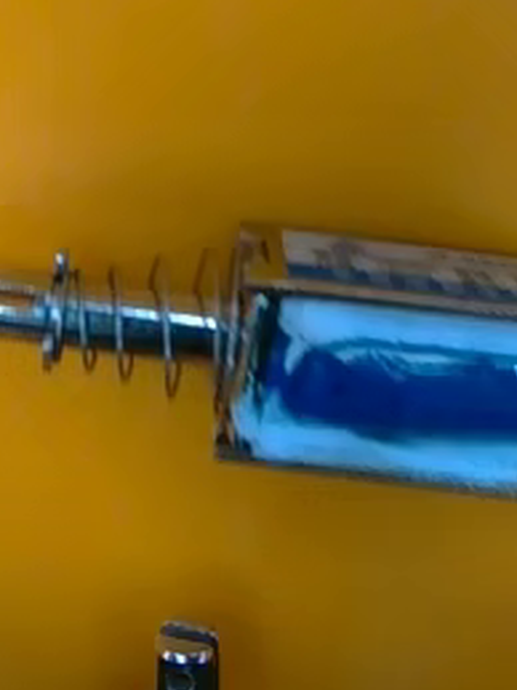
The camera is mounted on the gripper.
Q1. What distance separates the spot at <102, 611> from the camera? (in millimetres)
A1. 106 millimetres.

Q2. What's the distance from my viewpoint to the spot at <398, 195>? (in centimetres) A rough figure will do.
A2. 9 centimetres.

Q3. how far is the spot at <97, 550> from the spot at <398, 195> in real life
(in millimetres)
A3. 45 millimetres.

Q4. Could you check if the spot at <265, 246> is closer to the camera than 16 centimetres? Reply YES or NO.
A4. YES.

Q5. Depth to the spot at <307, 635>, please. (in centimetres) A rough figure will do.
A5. 11 centimetres.

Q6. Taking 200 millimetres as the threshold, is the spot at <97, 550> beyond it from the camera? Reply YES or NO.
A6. NO.

